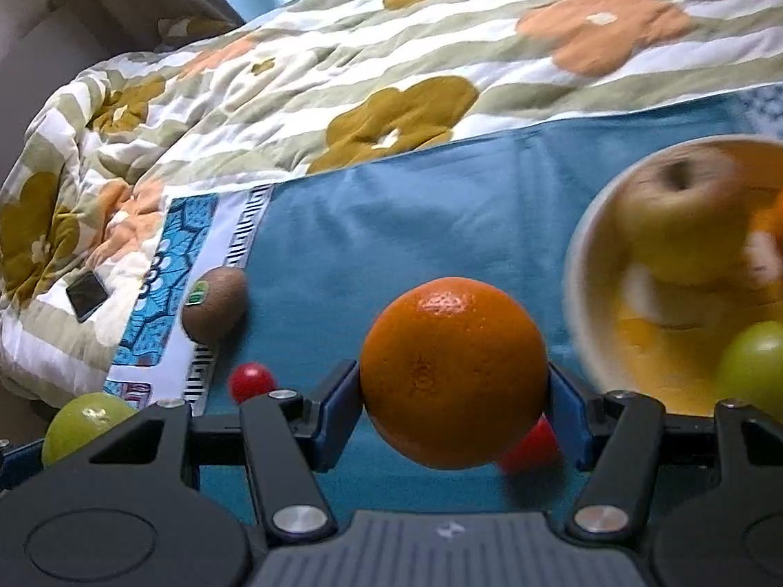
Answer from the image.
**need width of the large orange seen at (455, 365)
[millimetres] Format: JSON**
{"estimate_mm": 47}

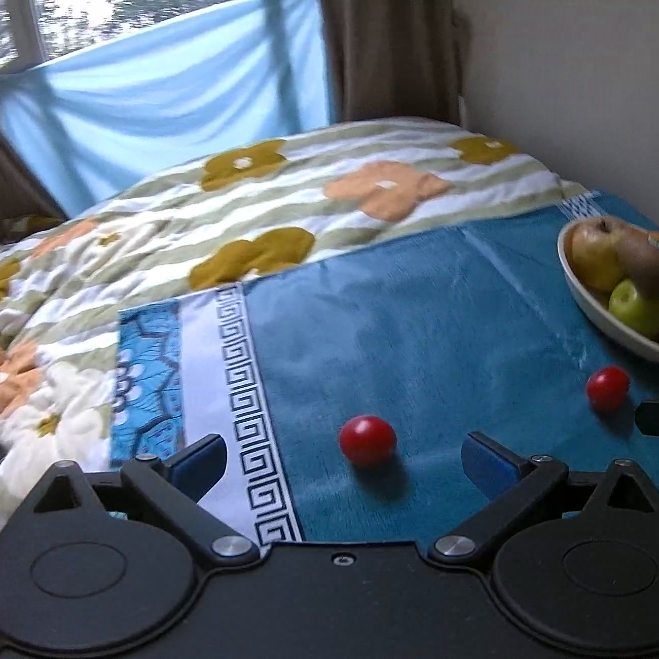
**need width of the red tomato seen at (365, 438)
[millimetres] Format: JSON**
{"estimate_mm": 34}

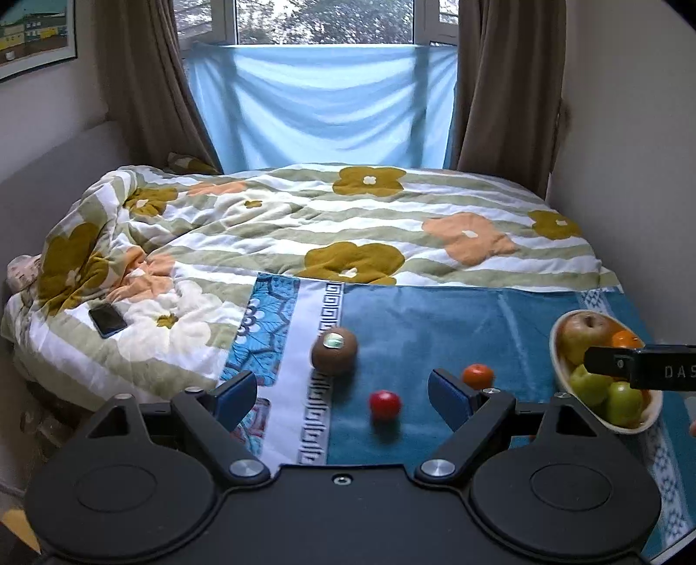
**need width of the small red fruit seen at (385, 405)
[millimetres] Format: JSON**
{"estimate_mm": 32}

